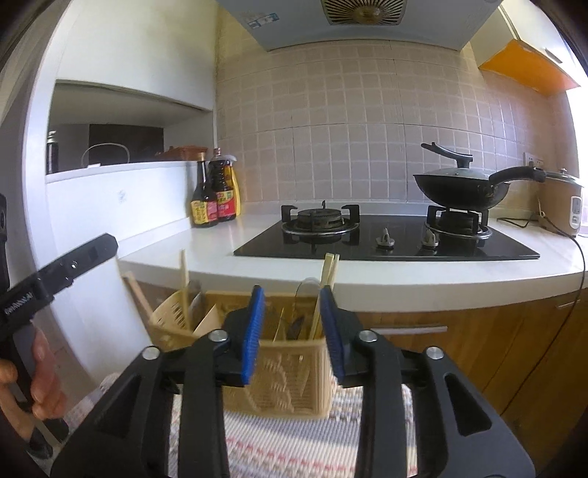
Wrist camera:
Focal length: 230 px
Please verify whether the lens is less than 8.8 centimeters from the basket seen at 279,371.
no
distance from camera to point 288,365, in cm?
17.2 centimeters.
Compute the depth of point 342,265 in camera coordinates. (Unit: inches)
I'd estimate 15.2 inches.
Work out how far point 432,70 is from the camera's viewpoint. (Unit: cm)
Roughly 60.1 centimeters from the viewpoint.
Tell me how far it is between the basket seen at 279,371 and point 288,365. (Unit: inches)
Around 0.5 inches.
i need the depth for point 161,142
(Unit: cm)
About 97.6 centimeters from the camera.
